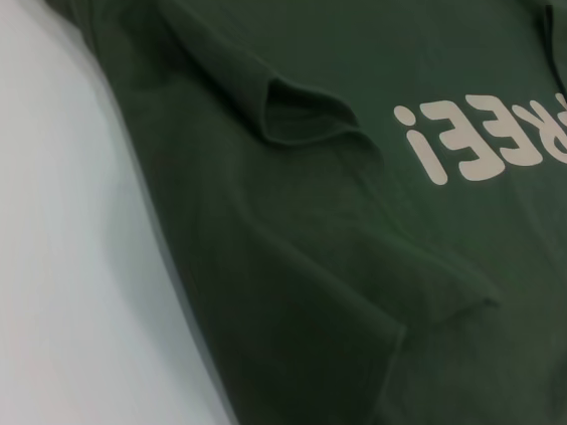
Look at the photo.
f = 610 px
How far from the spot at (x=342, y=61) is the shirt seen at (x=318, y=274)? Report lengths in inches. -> 6
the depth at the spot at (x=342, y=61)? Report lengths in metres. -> 0.33
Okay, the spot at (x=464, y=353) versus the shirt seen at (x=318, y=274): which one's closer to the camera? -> shirt seen at (x=318, y=274)
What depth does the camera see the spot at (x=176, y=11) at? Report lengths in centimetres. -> 24
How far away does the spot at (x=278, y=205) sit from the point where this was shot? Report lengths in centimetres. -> 24
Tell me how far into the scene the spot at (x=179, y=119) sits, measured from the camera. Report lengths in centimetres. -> 23
